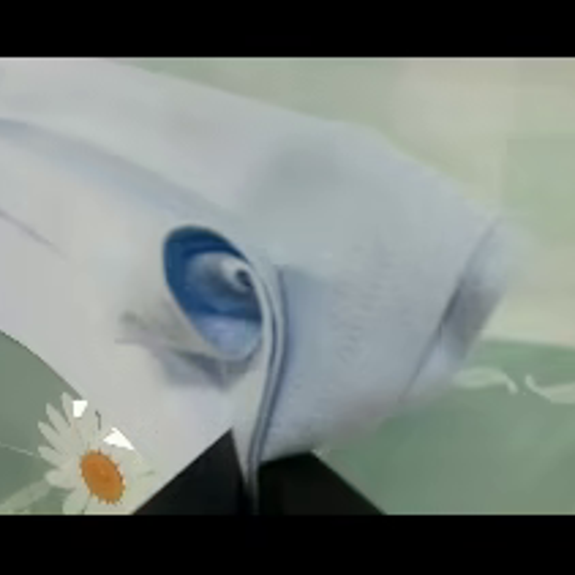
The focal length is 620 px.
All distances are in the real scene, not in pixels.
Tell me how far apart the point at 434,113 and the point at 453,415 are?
12.6cm

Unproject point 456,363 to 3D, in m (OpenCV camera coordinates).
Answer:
(0.070, 0.032, 0.262)

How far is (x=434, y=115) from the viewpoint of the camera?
23.4 cm

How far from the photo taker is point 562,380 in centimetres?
24.5

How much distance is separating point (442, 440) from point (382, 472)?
38 millimetres

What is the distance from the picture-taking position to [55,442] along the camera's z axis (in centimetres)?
42.8

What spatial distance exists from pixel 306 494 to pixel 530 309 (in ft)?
0.460

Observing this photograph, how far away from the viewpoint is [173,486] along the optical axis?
14.2 centimetres

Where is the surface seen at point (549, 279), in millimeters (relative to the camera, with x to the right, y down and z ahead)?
(95, -3, 235)

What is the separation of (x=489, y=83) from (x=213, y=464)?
6.19 inches

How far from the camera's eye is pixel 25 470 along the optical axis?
46.0 centimetres

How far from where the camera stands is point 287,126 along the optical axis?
10.53 inches

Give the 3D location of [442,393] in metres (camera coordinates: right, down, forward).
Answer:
(0.066, 0.046, 0.271)

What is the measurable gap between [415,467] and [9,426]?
0.315 meters

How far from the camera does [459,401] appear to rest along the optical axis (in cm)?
26.9

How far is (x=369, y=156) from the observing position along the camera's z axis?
0.835 ft

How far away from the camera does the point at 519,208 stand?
23.2cm
